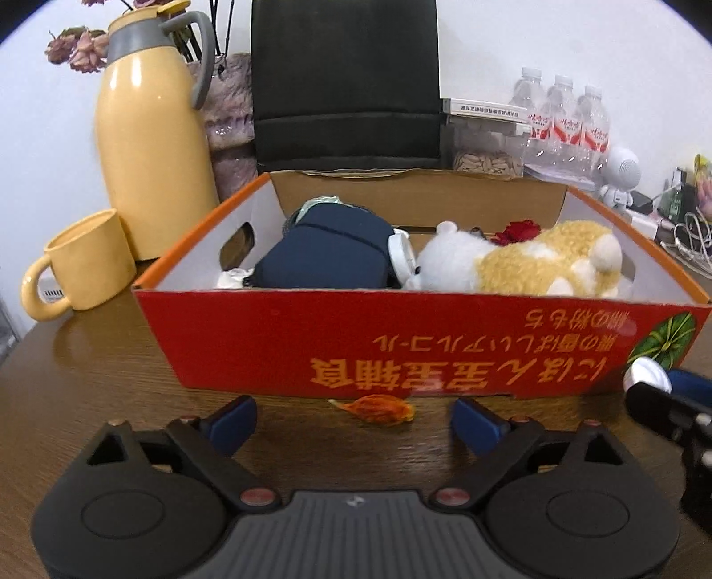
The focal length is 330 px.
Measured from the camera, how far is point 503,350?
0.137 meters

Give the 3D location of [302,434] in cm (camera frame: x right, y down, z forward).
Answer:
(-2.7, 5.5, 15.5)

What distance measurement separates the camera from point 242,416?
12.7 cm

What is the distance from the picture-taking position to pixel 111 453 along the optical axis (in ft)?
0.238

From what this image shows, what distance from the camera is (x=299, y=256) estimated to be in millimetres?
176

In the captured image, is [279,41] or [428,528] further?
[279,41]

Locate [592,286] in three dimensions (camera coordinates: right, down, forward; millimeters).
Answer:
(122, -18, 139)

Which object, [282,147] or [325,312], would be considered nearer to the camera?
[325,312]

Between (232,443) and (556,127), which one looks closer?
(232,443)

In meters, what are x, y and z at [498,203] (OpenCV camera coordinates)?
(0.148, -0.123, 0.307)

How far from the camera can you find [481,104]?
0.984 ft

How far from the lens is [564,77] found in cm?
34.2

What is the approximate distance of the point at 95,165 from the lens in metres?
0.513

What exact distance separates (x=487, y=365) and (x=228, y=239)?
193 mm

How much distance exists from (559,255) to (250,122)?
43.8cm

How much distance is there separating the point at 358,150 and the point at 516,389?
1.213ft

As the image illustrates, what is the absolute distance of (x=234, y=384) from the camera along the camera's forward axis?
0.169 meters

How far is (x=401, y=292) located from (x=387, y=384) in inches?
2.13

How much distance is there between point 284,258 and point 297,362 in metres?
0.058

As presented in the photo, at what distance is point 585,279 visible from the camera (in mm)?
138

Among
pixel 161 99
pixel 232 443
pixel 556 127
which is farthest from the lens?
pixel 556 127

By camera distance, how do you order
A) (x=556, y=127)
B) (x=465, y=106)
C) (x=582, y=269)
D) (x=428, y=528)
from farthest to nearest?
(x=556, y=127), (x=465, y=106), (x=582, y=269), (x=428, y=528)

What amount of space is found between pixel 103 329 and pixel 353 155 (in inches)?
14.30
